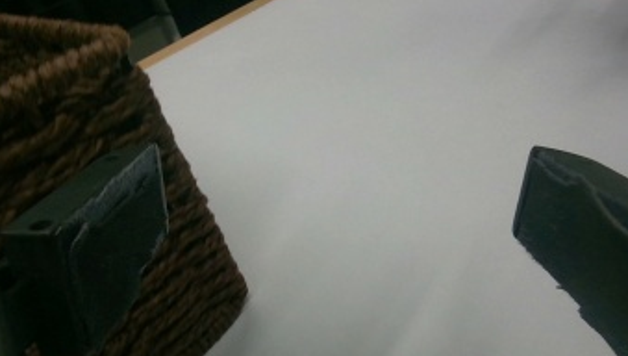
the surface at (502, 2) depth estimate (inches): 15.2
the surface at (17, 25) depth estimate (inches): 5.7
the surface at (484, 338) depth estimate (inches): 5.7
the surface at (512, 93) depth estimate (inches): 10.3
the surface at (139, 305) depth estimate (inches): 5.1
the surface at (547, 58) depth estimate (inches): 11.3
